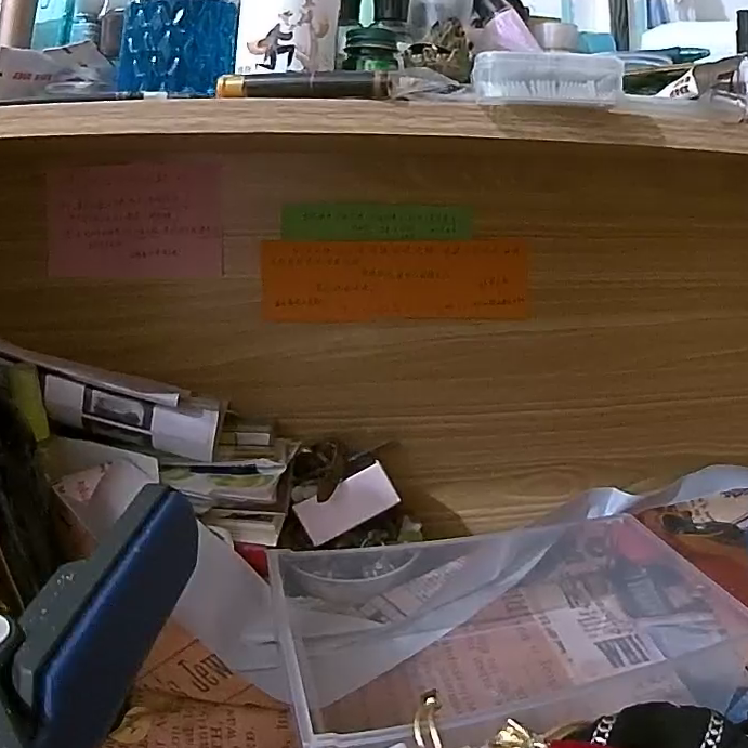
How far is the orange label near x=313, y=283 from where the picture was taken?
around 49.2 centimetres

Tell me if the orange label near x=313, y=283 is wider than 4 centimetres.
yes

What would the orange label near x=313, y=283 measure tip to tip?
around 20.5 centimetres

